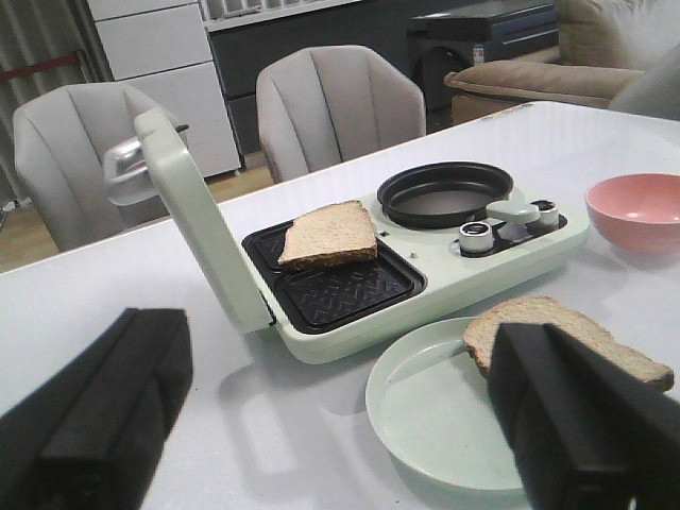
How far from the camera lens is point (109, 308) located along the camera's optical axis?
677 millimetres

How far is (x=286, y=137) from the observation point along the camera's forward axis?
54.92 inches

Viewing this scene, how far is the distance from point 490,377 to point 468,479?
0.302 m

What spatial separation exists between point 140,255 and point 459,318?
511 millimetres

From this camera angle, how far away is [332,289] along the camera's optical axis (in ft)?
1.705

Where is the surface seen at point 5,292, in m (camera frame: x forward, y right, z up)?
(0.768, -0.490, -0.090)

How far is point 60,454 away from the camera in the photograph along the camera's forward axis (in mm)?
68

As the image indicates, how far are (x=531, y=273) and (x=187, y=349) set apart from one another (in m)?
0.483

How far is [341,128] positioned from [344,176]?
0.576 meters

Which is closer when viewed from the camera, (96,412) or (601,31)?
(96,412)

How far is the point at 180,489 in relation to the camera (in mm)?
409

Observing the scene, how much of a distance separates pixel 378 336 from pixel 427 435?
0.323 ft

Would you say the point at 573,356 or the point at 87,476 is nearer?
the point at 87,476

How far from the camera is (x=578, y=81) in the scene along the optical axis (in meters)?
1.553

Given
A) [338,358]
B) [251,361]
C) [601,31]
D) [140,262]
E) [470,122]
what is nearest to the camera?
[338,358]

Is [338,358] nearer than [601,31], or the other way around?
[338,358]

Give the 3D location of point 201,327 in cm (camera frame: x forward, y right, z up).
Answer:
(59.4, -15.9, -11.0)

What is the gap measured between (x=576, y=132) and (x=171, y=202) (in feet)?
2.754

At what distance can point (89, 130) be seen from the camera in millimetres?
1627

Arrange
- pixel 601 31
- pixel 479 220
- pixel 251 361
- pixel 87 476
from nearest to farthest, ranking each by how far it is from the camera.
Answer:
pixel 87 476, pixel 251 361, pixel 479 220, pixel 601 31

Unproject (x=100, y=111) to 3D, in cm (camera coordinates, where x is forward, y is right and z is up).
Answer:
(162.9, -74.6, 37.4)

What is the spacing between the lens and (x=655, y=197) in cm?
62.1

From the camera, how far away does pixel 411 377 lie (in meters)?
0.462
